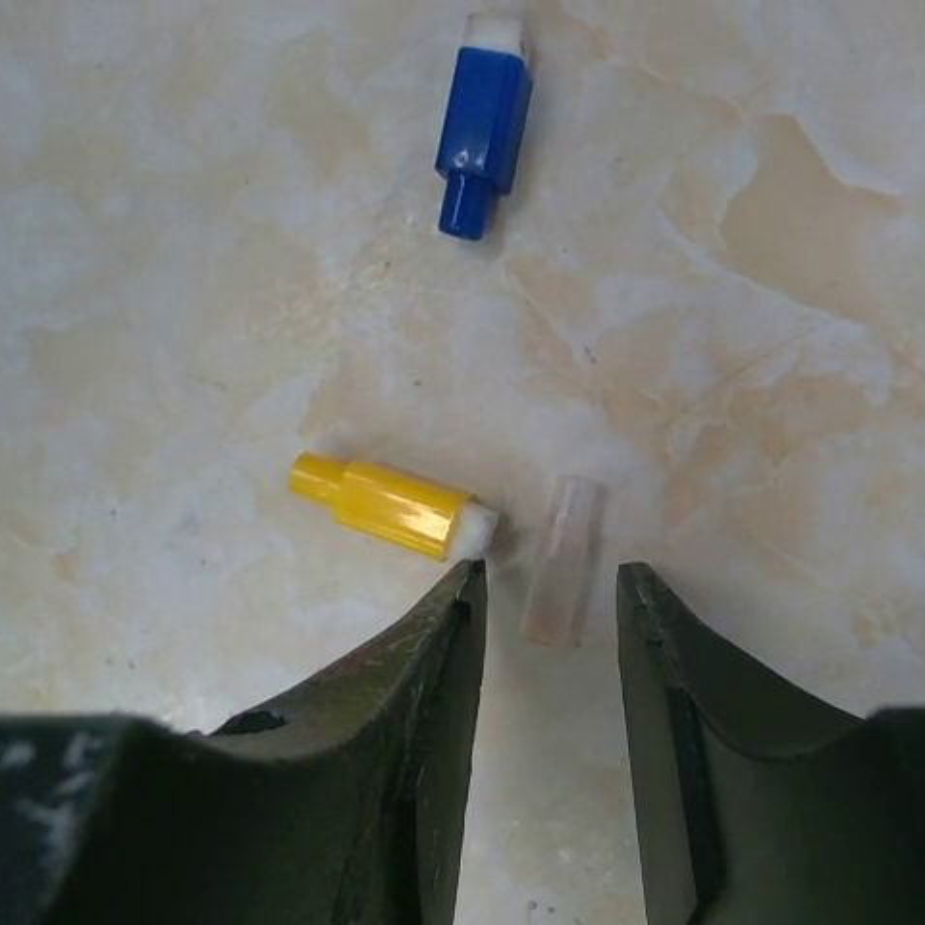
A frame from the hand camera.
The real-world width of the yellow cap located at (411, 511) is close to 1.3 cm.
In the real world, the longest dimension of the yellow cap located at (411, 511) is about 3.4 cm.
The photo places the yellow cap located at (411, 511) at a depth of 14.6 cm.
